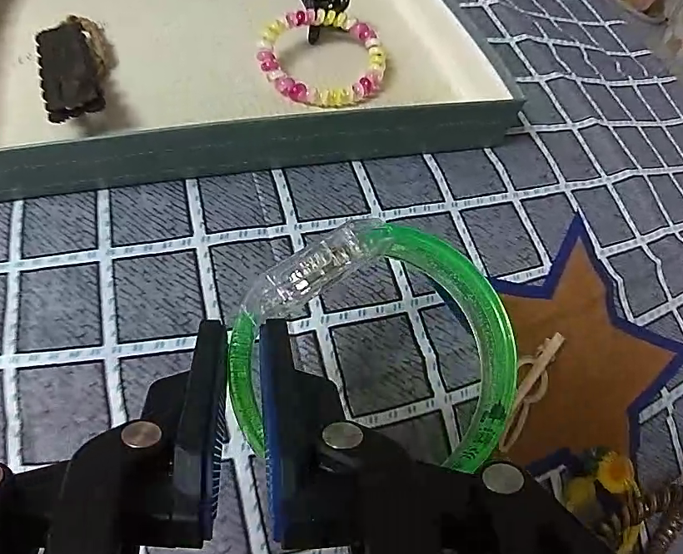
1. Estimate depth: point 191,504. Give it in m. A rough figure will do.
about 0.07 meters
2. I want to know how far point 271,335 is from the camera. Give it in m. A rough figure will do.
about 0.12 meters
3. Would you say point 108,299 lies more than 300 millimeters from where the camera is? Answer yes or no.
no
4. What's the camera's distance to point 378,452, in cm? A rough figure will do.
about 8 centimeters
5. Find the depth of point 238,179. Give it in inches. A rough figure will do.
about 9 inches
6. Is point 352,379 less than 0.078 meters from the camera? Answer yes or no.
no
